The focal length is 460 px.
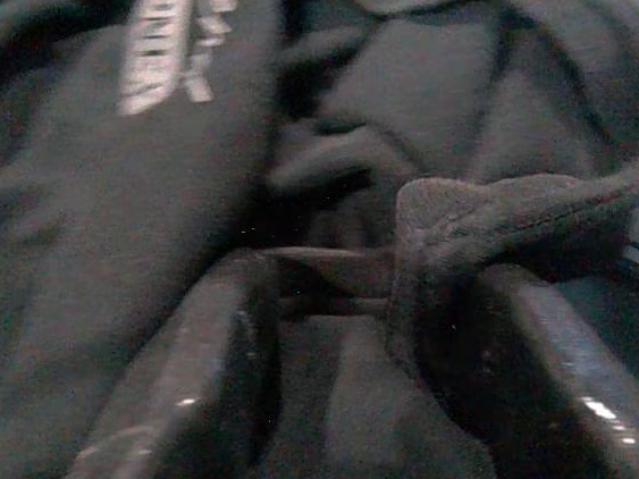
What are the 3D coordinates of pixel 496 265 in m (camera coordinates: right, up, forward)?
(0.029, -0.004, 0.075)

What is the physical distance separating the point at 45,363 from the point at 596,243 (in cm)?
10.3

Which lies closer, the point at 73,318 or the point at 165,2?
the point at 73,318

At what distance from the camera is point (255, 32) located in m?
0.121

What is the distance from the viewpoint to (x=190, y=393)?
0.186 ft

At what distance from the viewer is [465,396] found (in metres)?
0.078

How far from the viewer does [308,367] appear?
9.7 centimetres

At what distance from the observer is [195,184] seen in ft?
0.306

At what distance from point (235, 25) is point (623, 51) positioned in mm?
91

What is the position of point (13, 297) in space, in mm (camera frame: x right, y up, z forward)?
(-67, -13, 102)

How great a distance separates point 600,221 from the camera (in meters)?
0.083

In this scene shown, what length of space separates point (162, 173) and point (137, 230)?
0.050ft

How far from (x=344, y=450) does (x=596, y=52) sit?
9.6cm

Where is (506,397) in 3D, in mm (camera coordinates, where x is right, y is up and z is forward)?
(28, -23, 67)

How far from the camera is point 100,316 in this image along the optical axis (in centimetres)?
8.4

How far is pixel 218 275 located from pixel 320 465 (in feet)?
0.158

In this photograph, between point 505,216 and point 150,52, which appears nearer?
point 505,216

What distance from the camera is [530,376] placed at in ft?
0.201

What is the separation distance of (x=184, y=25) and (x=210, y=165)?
0.162 feet

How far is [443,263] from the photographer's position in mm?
77
